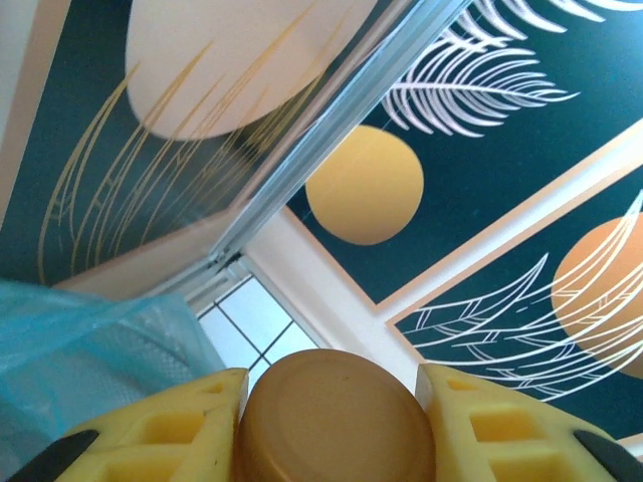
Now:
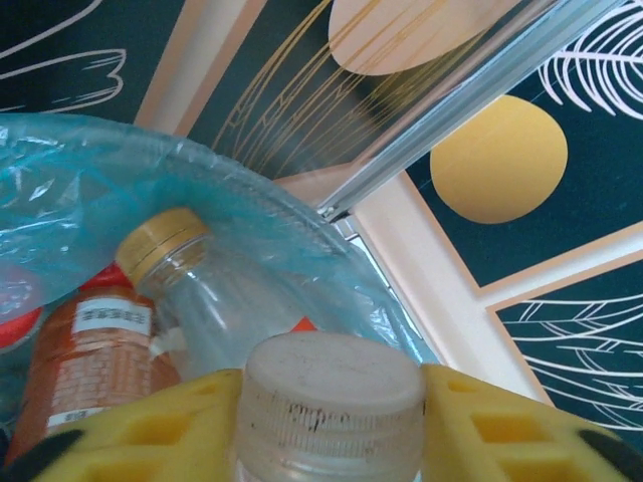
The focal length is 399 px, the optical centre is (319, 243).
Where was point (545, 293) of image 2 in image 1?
[431, 300]
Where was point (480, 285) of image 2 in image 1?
[376, 303]
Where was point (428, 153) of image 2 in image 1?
[303, 186]
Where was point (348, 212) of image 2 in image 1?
[240, 253]
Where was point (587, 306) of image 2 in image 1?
[467, 305]
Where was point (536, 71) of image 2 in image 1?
[380, 102]
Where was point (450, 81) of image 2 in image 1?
[304, 121]
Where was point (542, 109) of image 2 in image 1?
[393, 135]
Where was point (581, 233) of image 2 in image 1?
[448, 241]
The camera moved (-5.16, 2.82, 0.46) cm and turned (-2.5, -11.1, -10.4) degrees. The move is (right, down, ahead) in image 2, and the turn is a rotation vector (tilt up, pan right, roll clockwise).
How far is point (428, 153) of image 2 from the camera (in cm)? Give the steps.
Same point in image 1: (303, 186)
Lens distortion: small
Corrected for the turn = (303, 186) rotated by (2.5, 11.1, 10.4) degrees = (393, 172)
Parallax in x = 393 - 428 = -35 px
Pixels from centre = 393 - 319 = 74 px
Depth = (focal length * move right - pixels from centre * move ahead) / parallax = (399 * (-5.16) - 74 * 0.46) / (-35) = (-2058.84 - 34.04) / (-35) = -2092.88 / (-35) = 59.8 cm
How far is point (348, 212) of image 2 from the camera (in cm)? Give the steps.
Same point in image 1: (240, 253)
Lens distortion: small
Corrected for the turn = (240, 253) rotated by (2.5, 11.1, 10.4) degrees = (319, 228)
Parallax in x = 319 - 348 = -29 px
Pixels from centre = 319 - 319 = 0 px
Depth = (focal length * move right - pixels from centre * move ahead) / parallax = (399 * (-5.16) - 0 * 0.46) / (-29) = (-2058.84 - 0) / (-29) = -2058.84 / (-29) = 71.0 cm
